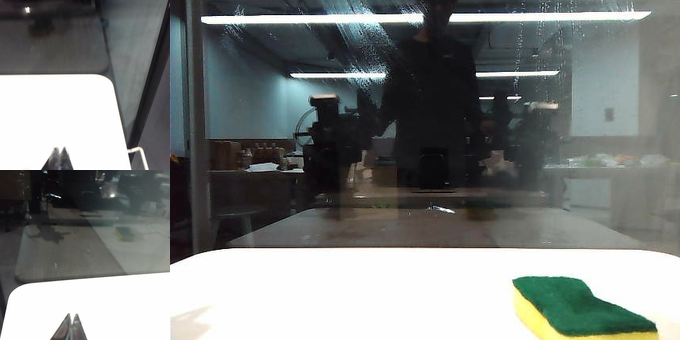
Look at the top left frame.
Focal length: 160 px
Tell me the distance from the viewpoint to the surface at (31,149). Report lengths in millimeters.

The surface at (31,149) is at a depth of 278mm.

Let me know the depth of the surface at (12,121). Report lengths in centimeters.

From the viewpoint of this photo, the surface at (12,121) is 32.3cm away.

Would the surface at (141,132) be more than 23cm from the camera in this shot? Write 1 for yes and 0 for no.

1

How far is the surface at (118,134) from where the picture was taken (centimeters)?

The z-distance from the camera to the surface at (118,134) is 30.1cm.

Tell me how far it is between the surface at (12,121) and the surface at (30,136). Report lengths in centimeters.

Measured point to point, the surface at (12,121) and the surface at (30,136) are 5.6cm apart.

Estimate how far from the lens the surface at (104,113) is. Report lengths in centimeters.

Measured from the camera, the surface at (104,113) is 34.1cm away.

